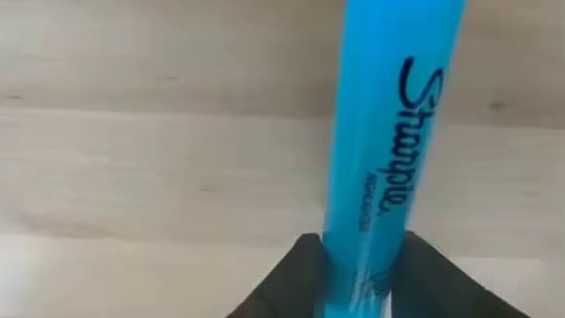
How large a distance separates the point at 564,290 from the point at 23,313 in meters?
0.193

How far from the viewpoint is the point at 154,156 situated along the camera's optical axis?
0.123 metres

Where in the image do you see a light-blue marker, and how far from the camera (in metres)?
(397, 144), 0.074 metres

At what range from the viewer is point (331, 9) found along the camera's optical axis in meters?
0.094

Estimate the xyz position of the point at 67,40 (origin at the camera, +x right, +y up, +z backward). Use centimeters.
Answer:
(-4.8, 2.6, -10.5)

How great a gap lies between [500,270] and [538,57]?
0.231 ft

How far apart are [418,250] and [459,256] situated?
0.051 m

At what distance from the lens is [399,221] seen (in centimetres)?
8.4

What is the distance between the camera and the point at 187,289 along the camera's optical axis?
15.7 cm

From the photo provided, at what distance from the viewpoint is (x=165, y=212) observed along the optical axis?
135 millimetres

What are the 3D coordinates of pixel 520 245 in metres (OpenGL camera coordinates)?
(0.069, -0.025, -0.128)

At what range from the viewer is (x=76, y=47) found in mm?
106

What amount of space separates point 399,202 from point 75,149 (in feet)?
0.288

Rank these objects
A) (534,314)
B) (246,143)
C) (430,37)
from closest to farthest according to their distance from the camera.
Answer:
(430,37), (246,143), (534,314)

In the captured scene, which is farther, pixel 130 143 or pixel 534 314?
pixel 534 314

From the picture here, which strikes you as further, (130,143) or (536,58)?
(130,143)

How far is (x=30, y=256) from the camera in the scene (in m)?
0.155

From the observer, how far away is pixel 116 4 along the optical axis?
0.326 ft
